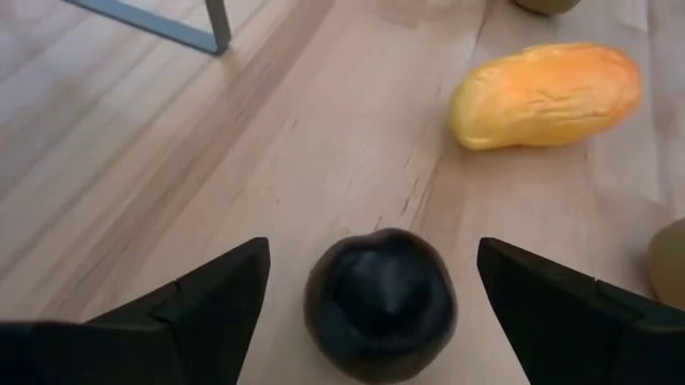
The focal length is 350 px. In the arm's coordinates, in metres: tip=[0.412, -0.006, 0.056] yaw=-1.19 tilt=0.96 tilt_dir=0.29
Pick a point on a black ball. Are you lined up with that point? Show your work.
Black ball: at (381, 304)
Spot straight below the gripper: (369, 272)
Gap right in the picture ≈ 0.003 m
Gap up in the picture ≈ -0.011 m
Picture right, in the arm's axes = (cos(yaw), sin(yaw)) = (cos(-1.19), sin(-1.19)) = (0.372, -0.928)
Picture up, in the arm's axes = (-sin(yaw), cos(yaw)) = (0.928, 0.372)
Move = gap right × picture right + gap up × picture up = 0.003 × (0.372, -0.928) + (-0.011) × (0.928, 0.372) = (-0.009, -0.007) m
New position = tip + move = (0.412, -0.006) + (-0.009, -0.007) = (0.403, -0.013) m
Length of the move = √((-0.009)² + (-0.007)²) = 0.011 m
Lined up (within 0.02 m)? 0.011 < 0.02, so yes
